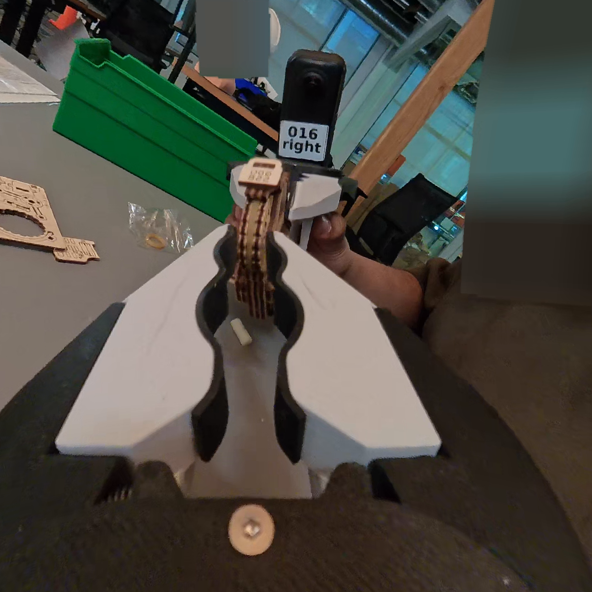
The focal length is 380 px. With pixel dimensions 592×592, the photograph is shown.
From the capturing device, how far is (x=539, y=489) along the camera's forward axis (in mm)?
65

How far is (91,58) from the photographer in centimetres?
45.4

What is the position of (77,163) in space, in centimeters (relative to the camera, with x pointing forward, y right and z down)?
(38.6, -24.0, -14.5)

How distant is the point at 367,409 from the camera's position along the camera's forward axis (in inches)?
2.90

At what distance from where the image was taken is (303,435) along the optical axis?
0.245 feet

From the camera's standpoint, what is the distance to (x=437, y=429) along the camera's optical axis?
72mm

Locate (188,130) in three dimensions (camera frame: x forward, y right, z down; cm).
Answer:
(44.1, -13.2, -20.1)

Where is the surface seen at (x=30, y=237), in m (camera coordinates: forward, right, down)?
(0.243, -0.183, -0.040)

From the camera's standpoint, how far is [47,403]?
0.068m

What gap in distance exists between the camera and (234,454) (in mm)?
231

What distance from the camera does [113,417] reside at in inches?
2.64

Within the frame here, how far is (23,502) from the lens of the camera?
55 mm

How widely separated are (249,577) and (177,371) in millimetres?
38

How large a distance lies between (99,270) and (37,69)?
512mm
